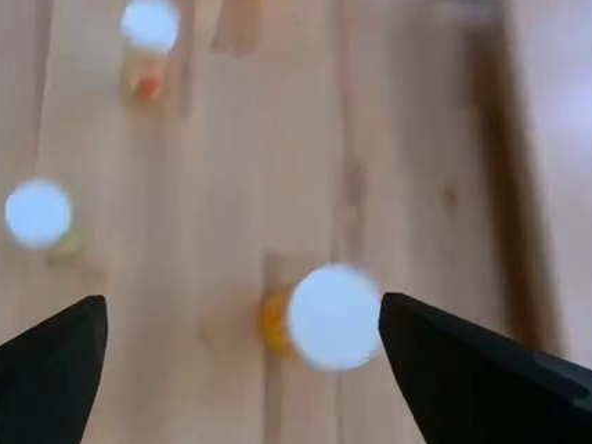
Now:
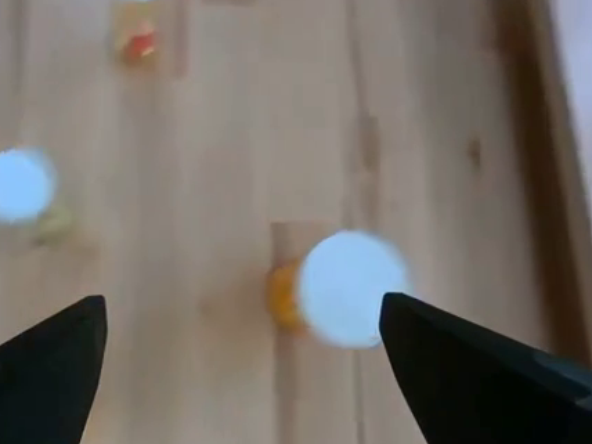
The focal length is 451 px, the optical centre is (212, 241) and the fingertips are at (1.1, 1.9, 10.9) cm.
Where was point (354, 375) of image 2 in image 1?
[336, 396]
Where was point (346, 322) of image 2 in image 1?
[331, 346]
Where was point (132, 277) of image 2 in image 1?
[135, 299]
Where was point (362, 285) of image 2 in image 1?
[346, 313]
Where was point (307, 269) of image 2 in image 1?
[297, 296]
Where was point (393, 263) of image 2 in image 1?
[373, 296]
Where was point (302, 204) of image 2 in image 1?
[292, 237]
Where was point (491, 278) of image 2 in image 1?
[463, 311]
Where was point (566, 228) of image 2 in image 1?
[531, 267]
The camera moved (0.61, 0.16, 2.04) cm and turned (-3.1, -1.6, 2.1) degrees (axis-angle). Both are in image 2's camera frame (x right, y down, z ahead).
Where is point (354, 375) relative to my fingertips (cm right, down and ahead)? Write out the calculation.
Same point in image 1: (336, 396)
Lens distortion: small
Corrected for the turn = (336, 396) rotated by (3.1, 1.6, -2.1) degrees = (353, 366)
Disparity in y = 366 - 375 = -9 px, too small to triangulate
Depth by eye ~ 23.3 cm
Right of the camera = (x - centre x) * depth / focal length = (354 - 212) * 23.3 / 451 = 7.3 cm
Down from the camera = (y - centre y) * depth / focal length = (375 - 241) * 23.3 / 451 = 6.9 cm
Offset = (right, down, depth) - fingertips = (7.3, 6.9, 23.3) - (1.1, 1.9, 10.9) = (6.2, 5.0, 12.4) cm
Between the fingers? no
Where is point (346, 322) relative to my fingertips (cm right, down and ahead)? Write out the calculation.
Same point in image 1: (331, 346)
Lens distortion: small
Corrected for the turn = (331, 346) rotated by (3.1, 1.6, -2.1) degrees = (347, 317)
Disparity in y = 317 - 322 = -5 px, too small to triangulate
Depth by eye ~ 17.0 cm
Right of the camera = (x - centre x) * depth / focal length = (346 - 212) * 17.0 / 451 = 5.1 cm
Down from the camera = (y - centre y) * depth / focal length = (322 - 241) * 17.0 / 451 = 3.1 cm
Offset = (right, down, depth) - fingertips = (5.1, 3.1, 17.0) - (1.1, 1.9, 10.9) = (4.0, 1.2, 6.1) cm
Between the fingers? no
